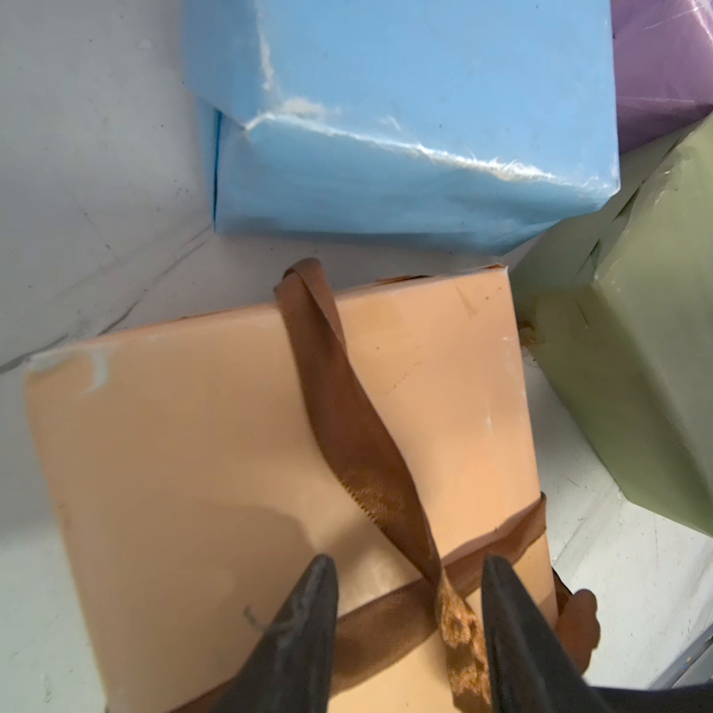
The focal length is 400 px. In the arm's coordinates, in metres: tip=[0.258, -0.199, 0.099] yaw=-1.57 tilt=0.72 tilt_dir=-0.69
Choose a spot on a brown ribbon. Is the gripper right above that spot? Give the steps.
Brown ribbon: pixel (367, 456)
Where the gripper would land: (386, 551)
Error right in the picture ≈ -0.009 m
Error up in the picture ≈ 0.026 m
Picture right, in the arm's axes = (cos(yaw), sin(yaw)) = (cos(-1.57), sin(-1.57)) = (0.001, -1.000)
Picture up, in the arm's axes = (-sin(yaw), cos(yaw)) = (1.000, 0.001)
Move = error right · picture right + error up · picture up = -0.009 · (0.001, -1.000) + 0.026 · (1.000, 0.001) = (0.026, 0.009) m
New position = tip + move = (0.258, -0.199) + (0.026, 0.009) = (0.284, -0.190) m
Distance to move = √(0.026² + 0.009²) = 0.028 m
Lined up (within 0.02 m)? 0.028 ≥ 0.02, so no
